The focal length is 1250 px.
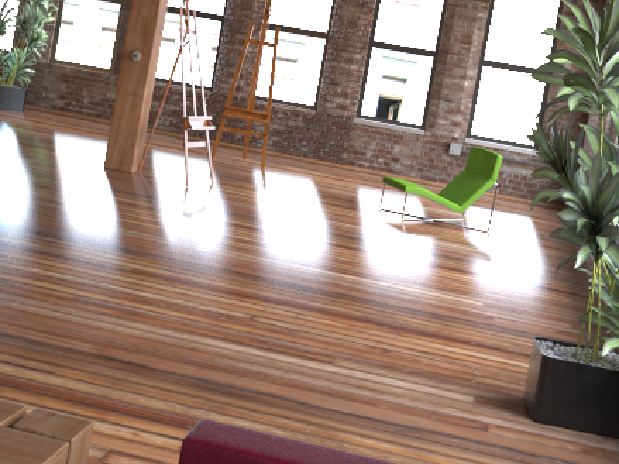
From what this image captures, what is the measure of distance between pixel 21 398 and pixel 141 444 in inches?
22.6

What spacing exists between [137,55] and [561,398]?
23.6ft

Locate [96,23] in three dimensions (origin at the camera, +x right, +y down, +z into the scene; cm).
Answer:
(-299, -291, 1722)

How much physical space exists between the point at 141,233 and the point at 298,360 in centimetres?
303

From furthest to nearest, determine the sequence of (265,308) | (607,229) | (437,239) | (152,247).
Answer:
(437,239)
(152,247)
(265,308)
(607,229)

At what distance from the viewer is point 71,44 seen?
17.3 m

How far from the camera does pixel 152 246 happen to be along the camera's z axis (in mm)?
8527

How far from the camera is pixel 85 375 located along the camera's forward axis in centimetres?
530

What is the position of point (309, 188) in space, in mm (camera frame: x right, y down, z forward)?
(-2, -481, 13656)

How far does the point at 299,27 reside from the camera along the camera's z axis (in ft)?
55.2

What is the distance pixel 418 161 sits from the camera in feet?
54.5

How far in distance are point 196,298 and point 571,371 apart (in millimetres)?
2274

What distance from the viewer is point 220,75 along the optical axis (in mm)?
16901

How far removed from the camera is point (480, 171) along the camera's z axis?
12.7 m

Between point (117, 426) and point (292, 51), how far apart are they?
12.5 m

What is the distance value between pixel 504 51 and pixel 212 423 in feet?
45.9

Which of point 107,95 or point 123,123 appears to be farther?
point 107,95

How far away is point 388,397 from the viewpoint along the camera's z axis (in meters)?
5.85

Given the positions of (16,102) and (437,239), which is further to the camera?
(16,102)

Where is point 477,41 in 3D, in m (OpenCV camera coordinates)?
(2.20, -2.50, 16.34)

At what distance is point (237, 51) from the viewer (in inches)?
661

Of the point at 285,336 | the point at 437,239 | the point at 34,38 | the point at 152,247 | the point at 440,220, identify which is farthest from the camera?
the point at 34,38

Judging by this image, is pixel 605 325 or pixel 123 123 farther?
pixel 123 123
